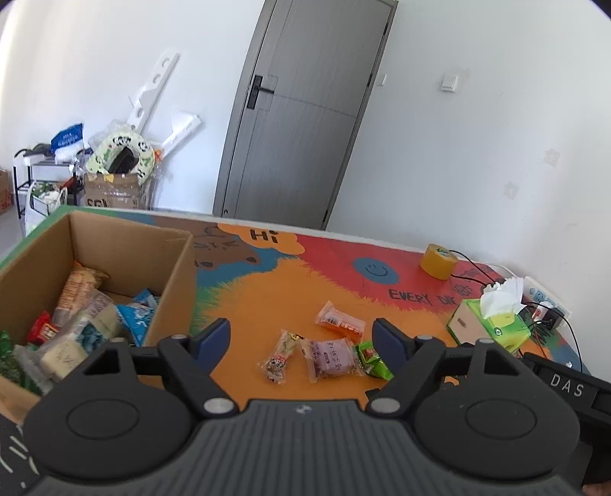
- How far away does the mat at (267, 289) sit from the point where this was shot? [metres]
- Estimated at 0.392 metres.
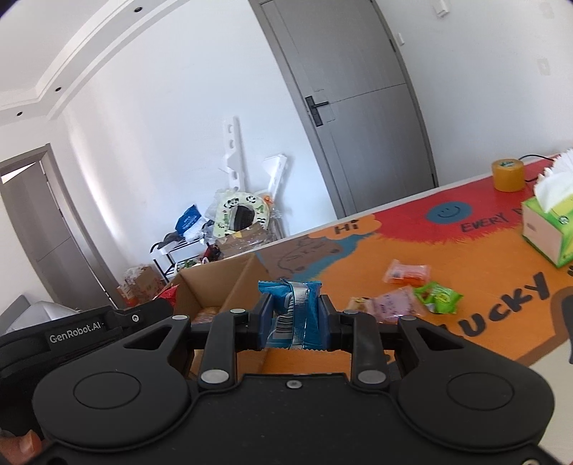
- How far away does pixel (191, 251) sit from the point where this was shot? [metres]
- Estimated at 2.166 metres.
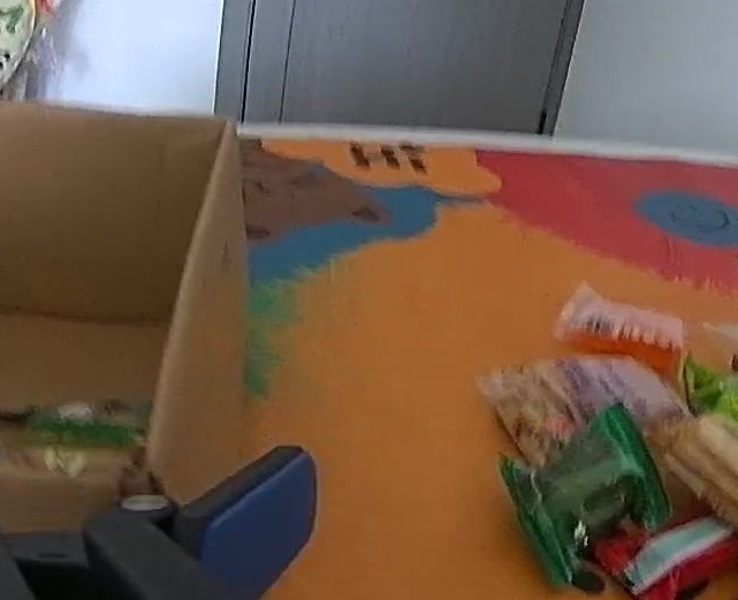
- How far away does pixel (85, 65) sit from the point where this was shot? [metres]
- Estimated at 1.888 metres.
